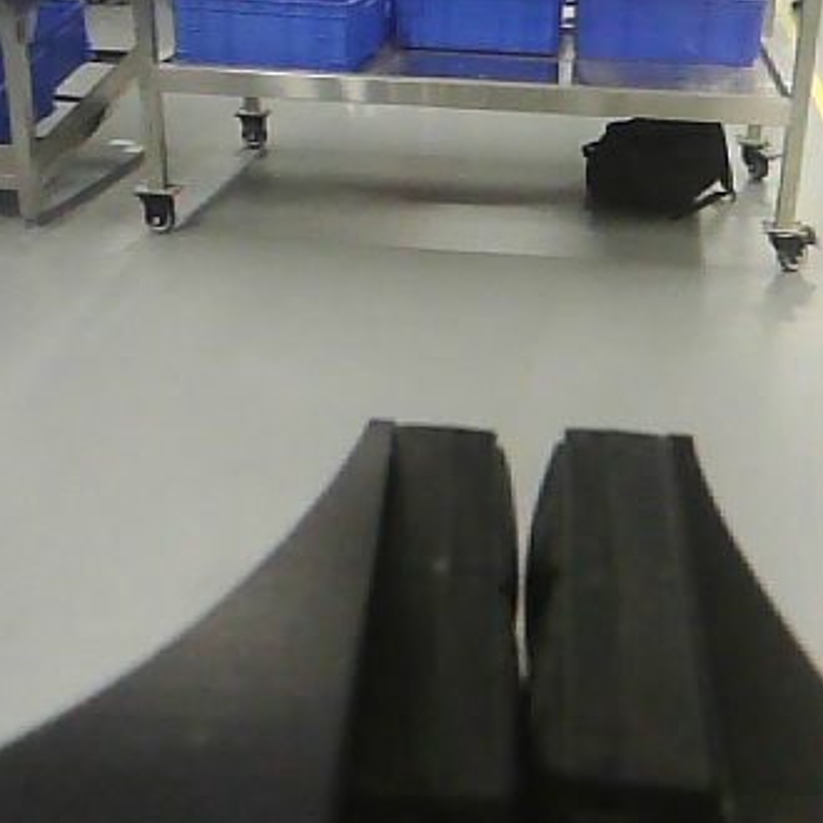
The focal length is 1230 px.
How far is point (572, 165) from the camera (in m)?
3.274
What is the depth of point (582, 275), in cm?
260.3
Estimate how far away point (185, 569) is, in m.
1.652
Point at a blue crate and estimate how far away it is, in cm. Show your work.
Pixel: (637, 16)
Edge pixels: (577, 14), (761, 24)
Size in pixels = sqrt((761 - 577)^2 + (24 - 14)^2) = 184 px
Physical size ≈ 44.0 cm
Distance from the camera = focal length * physical size / size in pixels = 1230 * 44.0 / 184 = 294.1 cm
